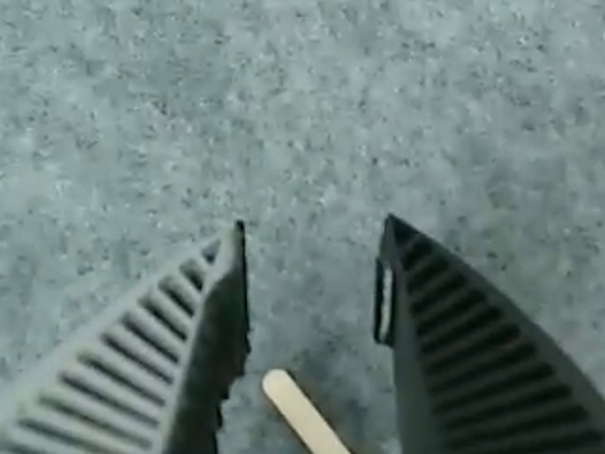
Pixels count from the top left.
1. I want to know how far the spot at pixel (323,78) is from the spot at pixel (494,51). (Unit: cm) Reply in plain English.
The actual distance between the spot at pixel (323,78) and the spot at pixel (494,51) is close to 4.4 cm.
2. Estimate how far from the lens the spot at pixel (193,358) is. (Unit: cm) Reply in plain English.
The z-distance from the camera to the spot at pixel (193,358) is 10.4 cm.
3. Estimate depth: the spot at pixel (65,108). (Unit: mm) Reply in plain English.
The spot at pixel (65,108) is at a depth of 178 mm.
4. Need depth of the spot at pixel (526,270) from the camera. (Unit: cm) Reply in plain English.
Looking through the camera, the spot at pixel (526,270) is about 19.0 cm away.
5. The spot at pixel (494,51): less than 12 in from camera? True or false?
true
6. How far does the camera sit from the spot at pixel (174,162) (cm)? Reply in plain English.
From the lens, the spot at pixel (174,162) is about 18.0 cm away.
